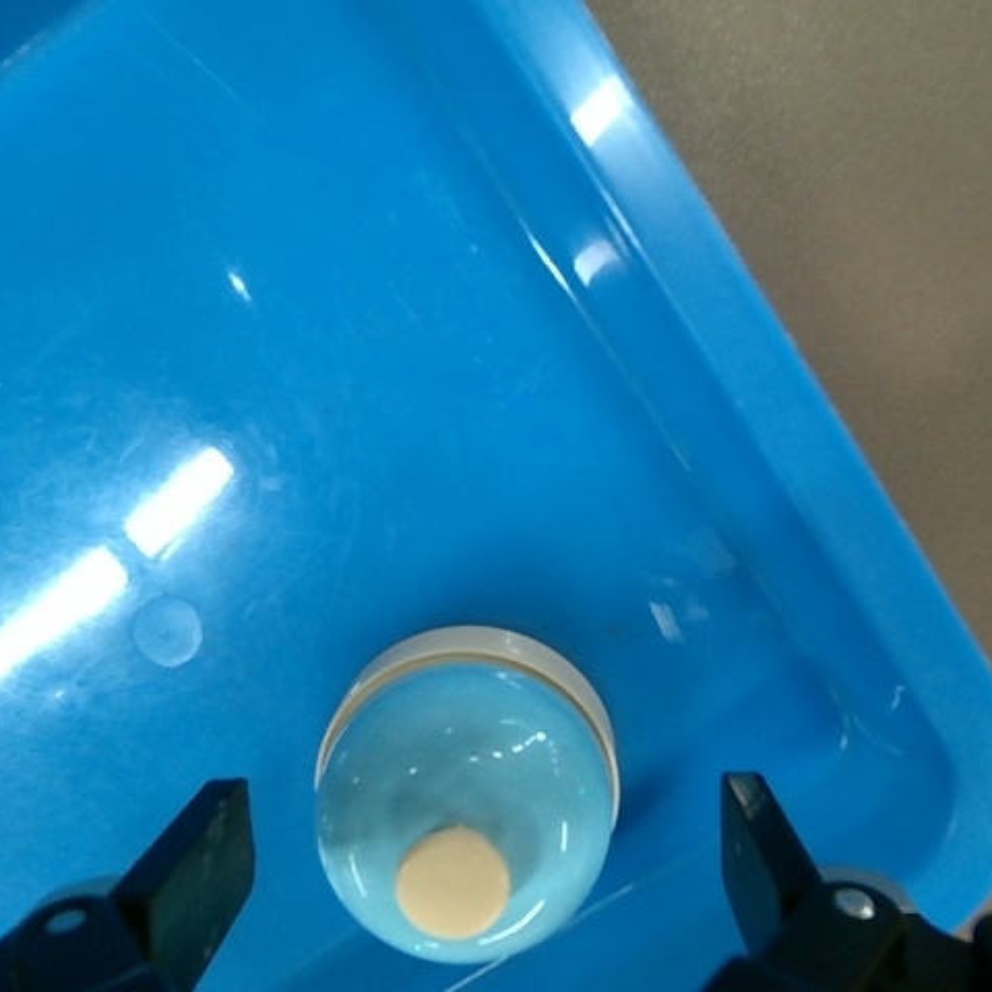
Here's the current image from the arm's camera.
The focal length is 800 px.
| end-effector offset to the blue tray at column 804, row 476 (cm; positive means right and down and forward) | (+5.7, -6.6, -1.8) |
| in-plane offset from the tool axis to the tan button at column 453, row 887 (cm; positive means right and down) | (-0.4, +0.7) |
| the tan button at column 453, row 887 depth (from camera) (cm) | 14.1 |
